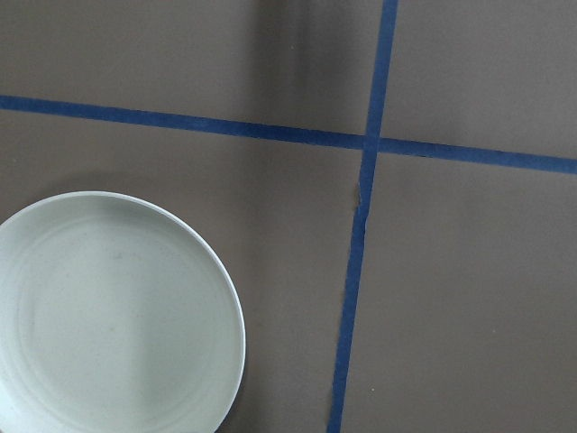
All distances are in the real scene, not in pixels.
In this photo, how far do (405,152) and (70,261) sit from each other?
0.25m

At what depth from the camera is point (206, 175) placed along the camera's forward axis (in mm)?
299

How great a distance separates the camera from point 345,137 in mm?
290

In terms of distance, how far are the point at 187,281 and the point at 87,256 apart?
0.251 ft

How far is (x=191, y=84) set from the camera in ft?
0.96

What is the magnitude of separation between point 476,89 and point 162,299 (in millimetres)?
265

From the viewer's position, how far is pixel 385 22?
282mm

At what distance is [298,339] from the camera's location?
0.31m

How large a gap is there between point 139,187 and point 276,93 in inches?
4.73

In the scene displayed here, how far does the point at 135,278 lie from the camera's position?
0.30 meters

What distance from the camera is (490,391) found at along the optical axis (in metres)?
0.30

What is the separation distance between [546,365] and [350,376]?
0.461 ft

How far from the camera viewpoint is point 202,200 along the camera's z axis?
0.991 feet

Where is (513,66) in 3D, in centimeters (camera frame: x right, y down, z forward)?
(15.1, -10.0, 28.0)

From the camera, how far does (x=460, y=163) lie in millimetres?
288

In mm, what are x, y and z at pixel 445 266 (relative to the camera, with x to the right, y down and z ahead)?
(110, 36, 295)

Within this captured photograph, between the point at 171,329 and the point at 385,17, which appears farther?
the point at 171,329

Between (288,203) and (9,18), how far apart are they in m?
0.24

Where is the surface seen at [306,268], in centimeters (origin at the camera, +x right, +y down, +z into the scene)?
(1.2, 3.8, 30.1)

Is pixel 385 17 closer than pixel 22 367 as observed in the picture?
Yes
